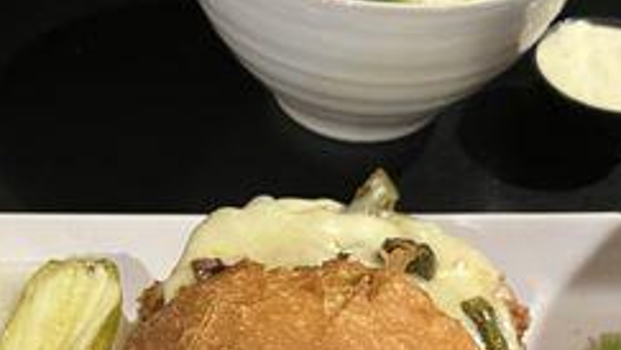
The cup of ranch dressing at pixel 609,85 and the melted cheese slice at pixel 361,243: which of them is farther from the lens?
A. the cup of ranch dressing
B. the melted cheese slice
A
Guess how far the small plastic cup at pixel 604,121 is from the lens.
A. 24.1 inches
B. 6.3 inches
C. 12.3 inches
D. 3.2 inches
A
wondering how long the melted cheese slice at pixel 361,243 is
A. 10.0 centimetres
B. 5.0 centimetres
A
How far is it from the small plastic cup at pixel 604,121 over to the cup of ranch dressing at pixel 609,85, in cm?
2.1 centimetres.
